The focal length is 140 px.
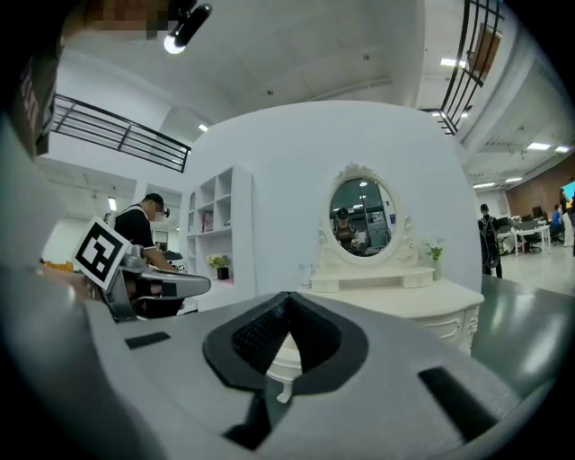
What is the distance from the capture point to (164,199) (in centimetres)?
247.1

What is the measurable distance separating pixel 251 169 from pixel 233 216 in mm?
656

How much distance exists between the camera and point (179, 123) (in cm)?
286.6

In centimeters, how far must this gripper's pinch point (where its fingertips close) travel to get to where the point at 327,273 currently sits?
87.9

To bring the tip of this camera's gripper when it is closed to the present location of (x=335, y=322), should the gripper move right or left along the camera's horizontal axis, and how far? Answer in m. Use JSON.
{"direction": "right", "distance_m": 0.031}

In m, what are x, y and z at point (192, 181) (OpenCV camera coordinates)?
(-1.871, -0.855, 2.216)

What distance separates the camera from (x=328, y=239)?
92.1 centimetres

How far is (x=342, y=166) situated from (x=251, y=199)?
92.6 cm

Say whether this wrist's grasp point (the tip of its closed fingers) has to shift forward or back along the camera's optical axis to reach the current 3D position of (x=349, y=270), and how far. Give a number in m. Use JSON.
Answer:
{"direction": "forward", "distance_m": 0.722}

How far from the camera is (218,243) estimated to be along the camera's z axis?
4.768 feet

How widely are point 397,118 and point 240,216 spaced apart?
1.668 metres

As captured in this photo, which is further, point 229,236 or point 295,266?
point 229,236

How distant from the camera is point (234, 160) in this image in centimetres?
164.0

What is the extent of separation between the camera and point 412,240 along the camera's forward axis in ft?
2.173

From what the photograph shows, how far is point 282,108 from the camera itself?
4.558ft

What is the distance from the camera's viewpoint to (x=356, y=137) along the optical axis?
36.84 inches

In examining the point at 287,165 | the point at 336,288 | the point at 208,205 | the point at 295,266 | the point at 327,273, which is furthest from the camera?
the point at 208,205

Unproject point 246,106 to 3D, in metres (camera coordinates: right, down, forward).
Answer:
(-1.527, -4.236, 3.766)

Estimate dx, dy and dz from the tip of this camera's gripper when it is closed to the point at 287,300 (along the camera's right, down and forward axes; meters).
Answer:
(0.005, 0.005, -0.010)

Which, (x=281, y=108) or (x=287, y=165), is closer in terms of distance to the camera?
(x=287, y=165)

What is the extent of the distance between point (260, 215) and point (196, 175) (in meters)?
1.910

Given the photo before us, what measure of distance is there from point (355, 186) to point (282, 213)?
0.629 metres

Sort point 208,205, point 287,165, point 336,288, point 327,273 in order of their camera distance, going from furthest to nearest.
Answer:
point 208,205, point 287,165, point 327,273, point 336,288

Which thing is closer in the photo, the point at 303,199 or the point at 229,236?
the point at 303,199

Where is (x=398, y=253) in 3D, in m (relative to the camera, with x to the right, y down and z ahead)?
(0.679, 0.178, 0.698)

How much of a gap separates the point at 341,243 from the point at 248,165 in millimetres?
1321

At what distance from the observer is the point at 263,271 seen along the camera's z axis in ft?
3.911
